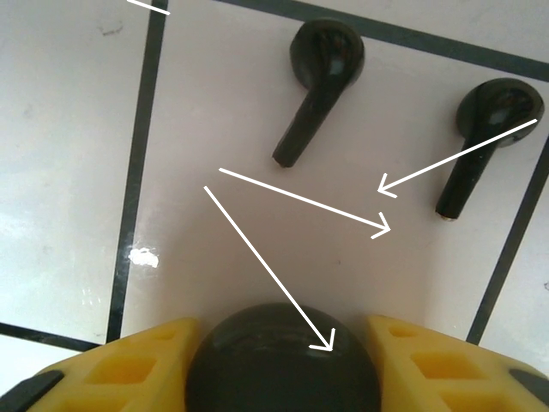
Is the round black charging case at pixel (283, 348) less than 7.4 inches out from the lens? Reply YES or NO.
YES

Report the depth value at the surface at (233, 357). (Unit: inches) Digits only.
3.0

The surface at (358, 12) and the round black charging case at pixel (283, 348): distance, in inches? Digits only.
3.1

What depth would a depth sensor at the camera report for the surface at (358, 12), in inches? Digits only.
3.0

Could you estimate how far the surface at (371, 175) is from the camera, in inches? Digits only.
3.3

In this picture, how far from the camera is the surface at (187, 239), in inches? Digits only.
3.5

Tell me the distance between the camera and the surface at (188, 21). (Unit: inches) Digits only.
3.1

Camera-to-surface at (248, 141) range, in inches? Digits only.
3.3

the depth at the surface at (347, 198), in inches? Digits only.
3.4

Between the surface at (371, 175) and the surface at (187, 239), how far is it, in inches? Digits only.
2.0

